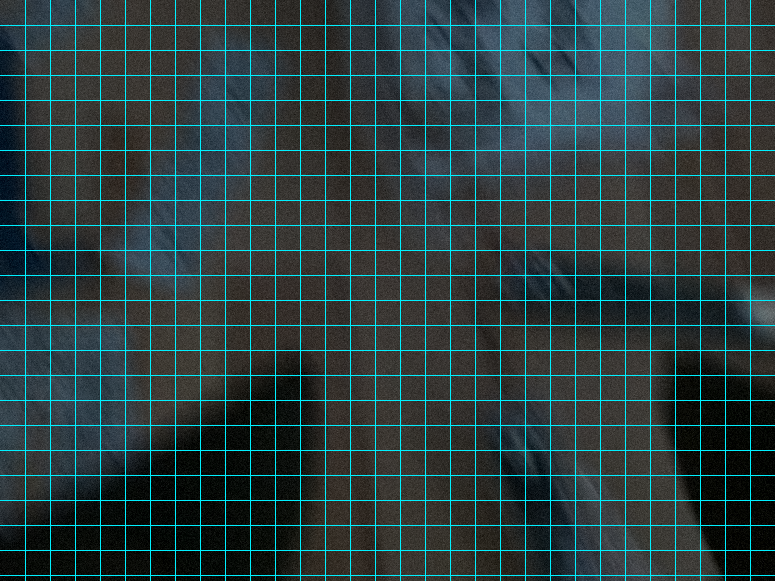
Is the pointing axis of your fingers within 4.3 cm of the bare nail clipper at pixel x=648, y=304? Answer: No
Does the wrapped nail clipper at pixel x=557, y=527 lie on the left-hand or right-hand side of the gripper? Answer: Right
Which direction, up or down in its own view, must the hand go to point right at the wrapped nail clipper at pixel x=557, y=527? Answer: Down
